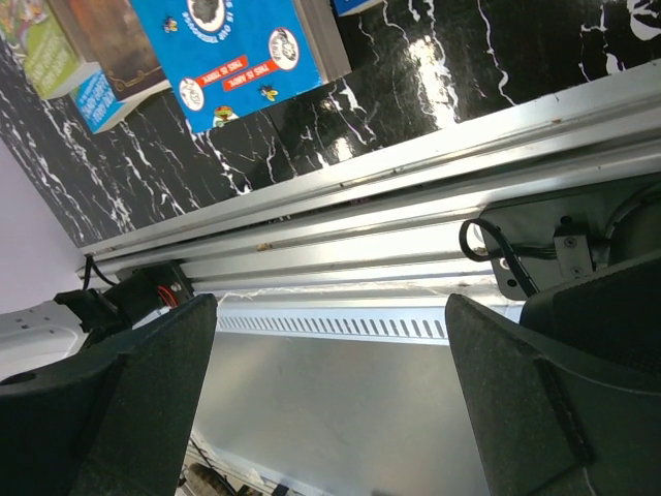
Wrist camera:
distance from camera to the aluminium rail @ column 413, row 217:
30 cm
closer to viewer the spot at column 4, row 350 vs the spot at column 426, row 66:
the spot at column 426, row 66
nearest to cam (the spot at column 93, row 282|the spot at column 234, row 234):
the spot at column 234, row 234
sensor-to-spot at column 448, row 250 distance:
29 cm
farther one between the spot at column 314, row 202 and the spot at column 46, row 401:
the spot at column 314, row 202
